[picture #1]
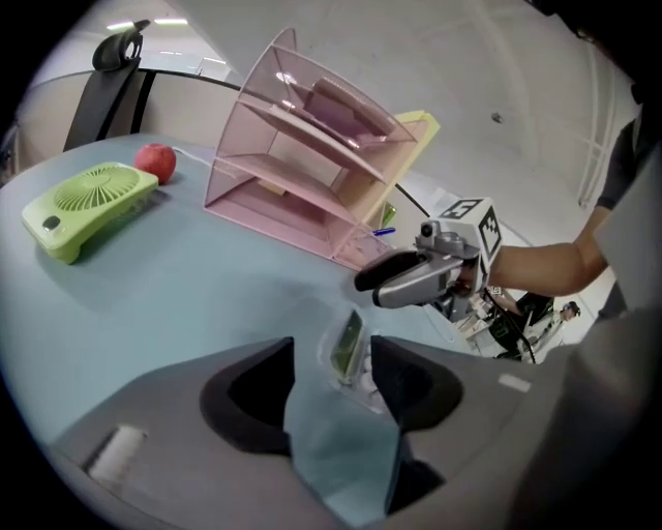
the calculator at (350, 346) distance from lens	0.153 m
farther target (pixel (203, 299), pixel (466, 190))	pixel (466, 190)
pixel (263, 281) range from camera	0.174 m
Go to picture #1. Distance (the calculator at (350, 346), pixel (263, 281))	0.123 m
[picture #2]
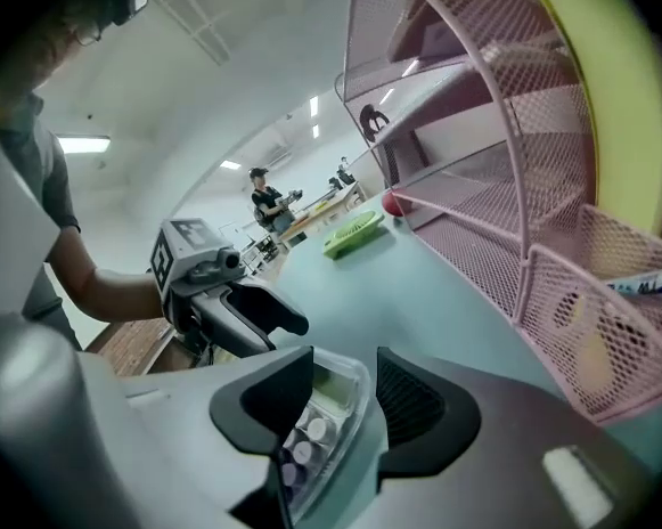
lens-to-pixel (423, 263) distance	0.218 m
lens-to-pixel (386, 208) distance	0.385 m
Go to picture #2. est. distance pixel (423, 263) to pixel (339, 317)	0.140 m
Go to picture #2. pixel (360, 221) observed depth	0.395 m
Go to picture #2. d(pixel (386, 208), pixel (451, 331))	0.325 m
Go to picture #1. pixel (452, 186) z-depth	3.277 m
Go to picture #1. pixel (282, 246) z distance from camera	0.243 m
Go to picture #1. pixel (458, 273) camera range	0.147 m
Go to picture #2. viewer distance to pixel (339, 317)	0.235 m
